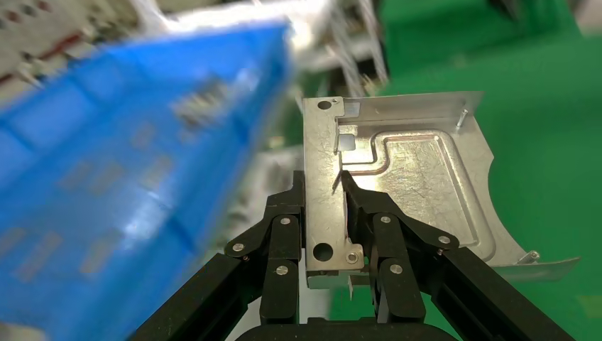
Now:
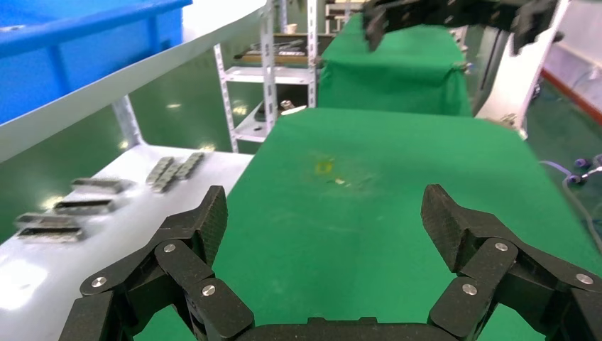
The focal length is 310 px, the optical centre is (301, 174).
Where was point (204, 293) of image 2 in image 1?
on the gripper
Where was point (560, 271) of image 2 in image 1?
on the gripper
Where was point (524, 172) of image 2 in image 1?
out of view
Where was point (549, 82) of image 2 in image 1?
out of view
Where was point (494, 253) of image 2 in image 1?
on the gripper
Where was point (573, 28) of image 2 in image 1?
out of view
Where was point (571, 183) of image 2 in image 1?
out of view
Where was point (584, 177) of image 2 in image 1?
out of view
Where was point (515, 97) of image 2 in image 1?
out of view
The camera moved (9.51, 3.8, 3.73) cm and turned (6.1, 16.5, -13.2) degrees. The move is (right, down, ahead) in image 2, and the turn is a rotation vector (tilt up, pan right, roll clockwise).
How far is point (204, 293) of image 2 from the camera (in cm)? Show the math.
Same point in image 1: it moves with the camera, so can't triangulate
Estimated depth: about 8.8 cm
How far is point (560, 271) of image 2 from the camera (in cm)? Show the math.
Same point in image 1: it moves with the camera, so can't triangulate
Estimated depth: about 9.5 cm
